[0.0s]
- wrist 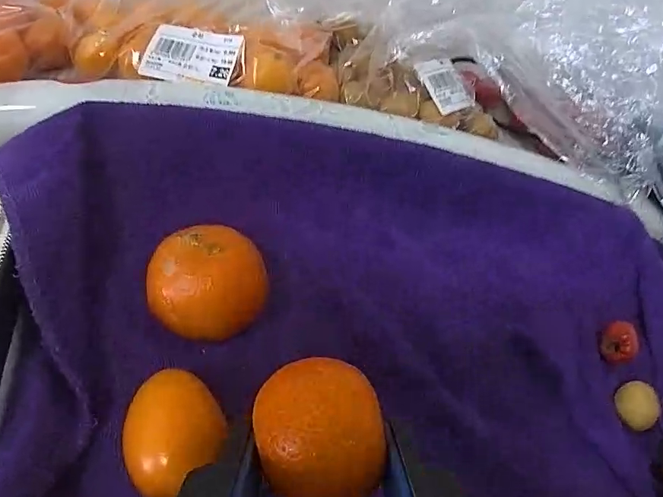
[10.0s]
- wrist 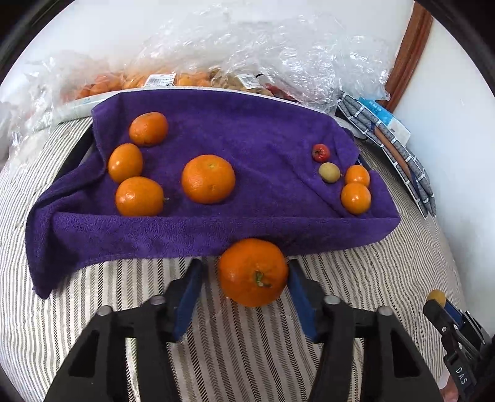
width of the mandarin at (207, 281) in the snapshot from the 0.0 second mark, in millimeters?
~41 millimeters.
